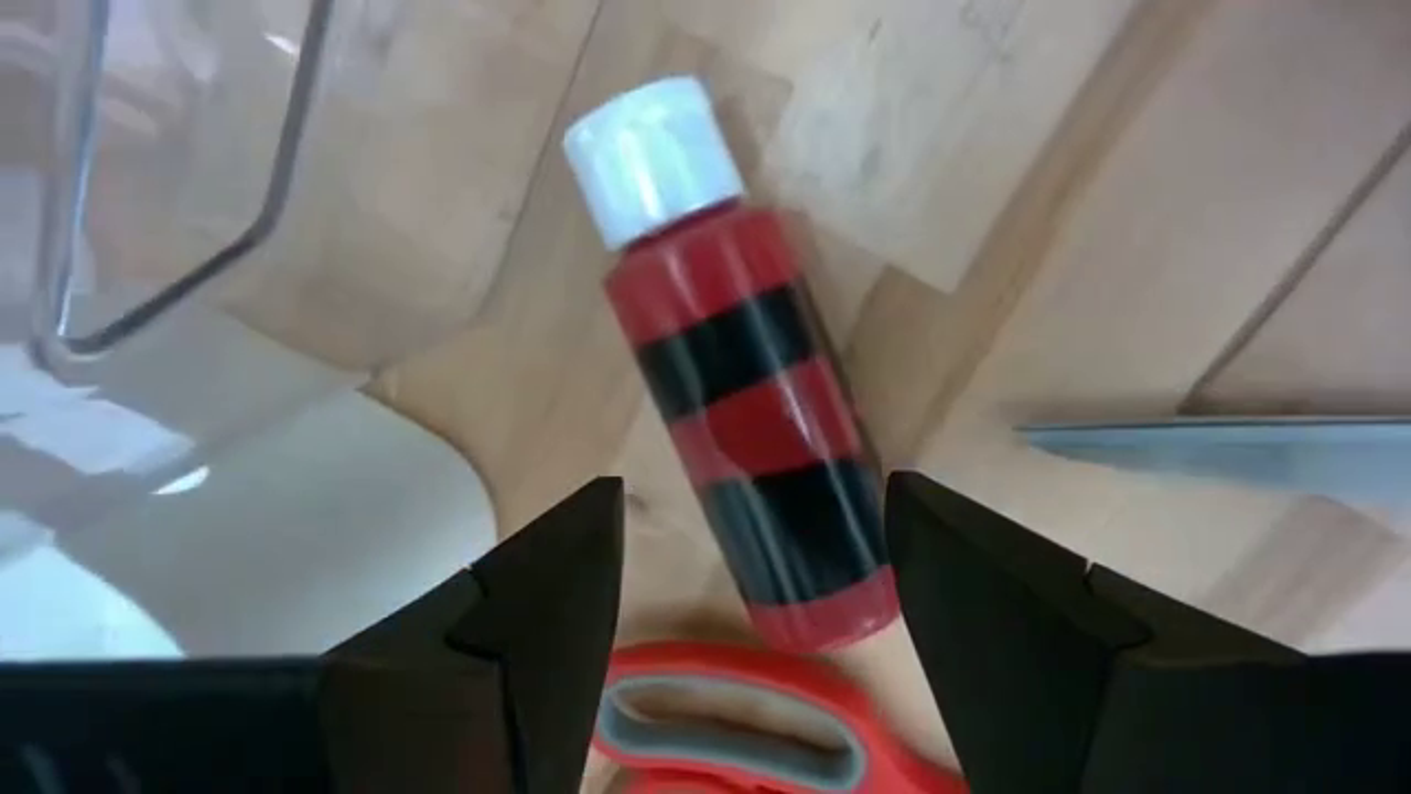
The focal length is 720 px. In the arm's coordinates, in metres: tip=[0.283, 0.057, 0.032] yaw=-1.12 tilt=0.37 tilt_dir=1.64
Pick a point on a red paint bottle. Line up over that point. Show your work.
Red paint bottle: at (739, 398)
Going straight down, the gripper lands at: (791, 486)
Error right in the picture ≈ -0.010 m
Error up in the picture ≈ 0.015 m
Picture right, in the arm's axes = (cos(yaw), sin(yaw)) = (cos(-1.12), sin(-1.12)) = (0.436, -0.900)
Picture up, in the arm's axes = (-sin(yaw), cos(yaw)) = (0.900, 0.436)
Move = error right × picture right + error up × picture up = -0.010 × (0.436, -0.900) + 0.015 × (0.900, 0.436) = (0.009, 0.016) m
Goal = tip + move = (0.283, 0.057) + (0.009, 0.016) = (0.292, 0.073) m
Distance to move = √(0.009² + 0.016²) = 0.018 m
Lined up already (within 0.02 m)? 0.018 < 0.02, so yes
